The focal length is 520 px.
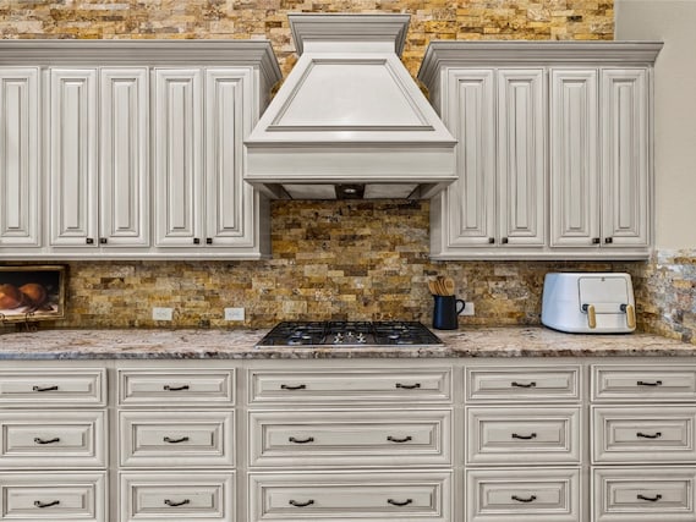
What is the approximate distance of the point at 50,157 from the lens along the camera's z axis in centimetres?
281

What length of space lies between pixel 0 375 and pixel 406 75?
242 cm

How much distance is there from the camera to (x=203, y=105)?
2825 millimetres

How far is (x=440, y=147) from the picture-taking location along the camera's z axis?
252 cm

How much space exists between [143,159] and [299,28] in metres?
1.08

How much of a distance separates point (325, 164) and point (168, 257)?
104 centimetres

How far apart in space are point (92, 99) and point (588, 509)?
10.7ft

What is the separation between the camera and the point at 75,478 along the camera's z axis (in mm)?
2447

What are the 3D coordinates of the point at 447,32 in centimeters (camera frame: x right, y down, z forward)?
(63, -145, 329)

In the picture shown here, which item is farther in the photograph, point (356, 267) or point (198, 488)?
point (356, 267)

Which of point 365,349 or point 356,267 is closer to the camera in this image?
point 365,349

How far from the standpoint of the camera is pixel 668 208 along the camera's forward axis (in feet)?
8.91

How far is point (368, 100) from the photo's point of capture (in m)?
2.58

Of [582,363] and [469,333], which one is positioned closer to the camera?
[582,363]

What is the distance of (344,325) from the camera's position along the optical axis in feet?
10.1

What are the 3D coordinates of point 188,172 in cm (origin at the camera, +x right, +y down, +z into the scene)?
(-86, -48, 283)

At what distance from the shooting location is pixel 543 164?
2843mm

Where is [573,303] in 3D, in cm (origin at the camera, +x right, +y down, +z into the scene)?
(123, 23, 284)

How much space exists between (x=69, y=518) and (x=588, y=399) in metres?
2.52

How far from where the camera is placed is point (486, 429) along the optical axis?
246 centimetres

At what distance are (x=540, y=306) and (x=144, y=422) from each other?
2336mm
